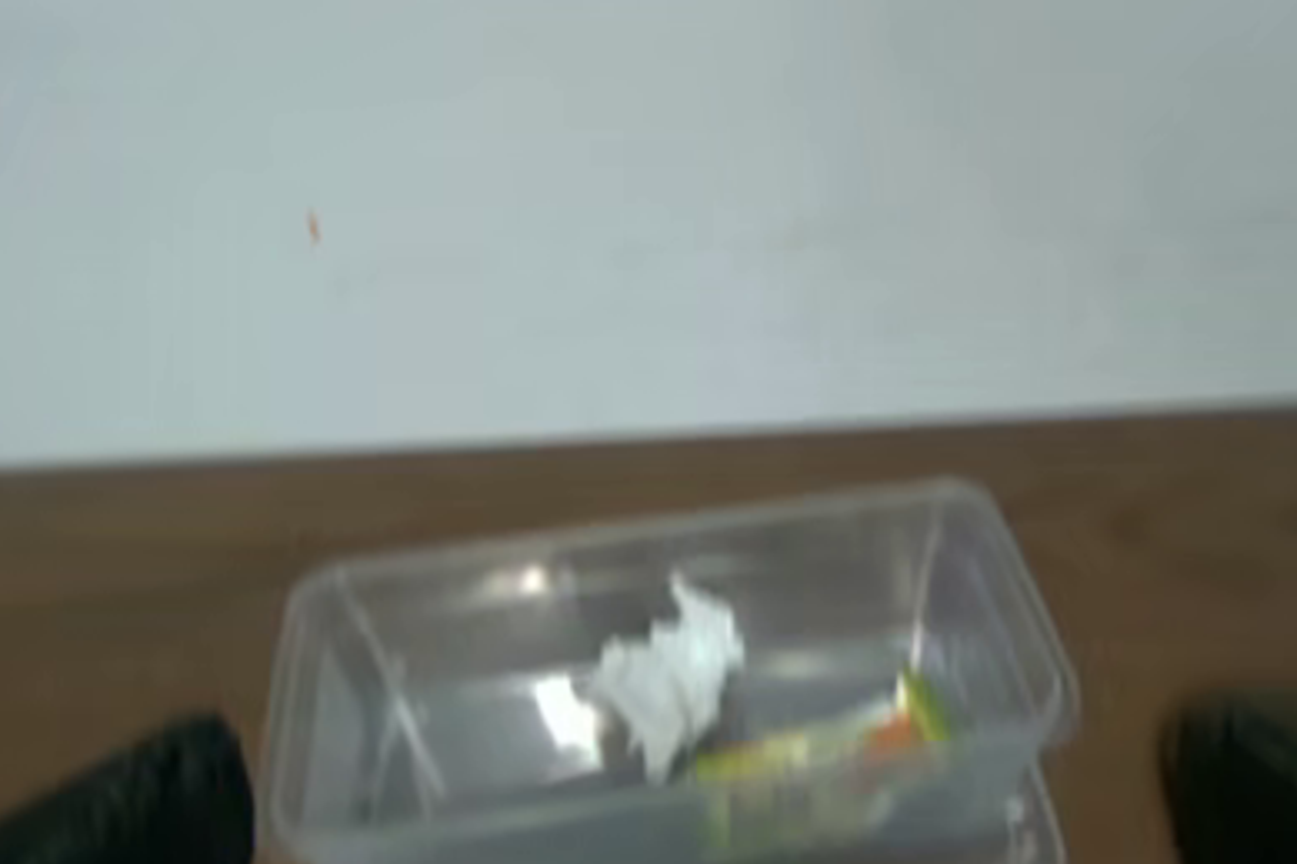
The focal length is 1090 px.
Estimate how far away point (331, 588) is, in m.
0.486
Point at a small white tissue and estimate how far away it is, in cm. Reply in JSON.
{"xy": [665, 675], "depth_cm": 51.0}
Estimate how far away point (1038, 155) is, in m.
0.598
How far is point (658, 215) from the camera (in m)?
0.618
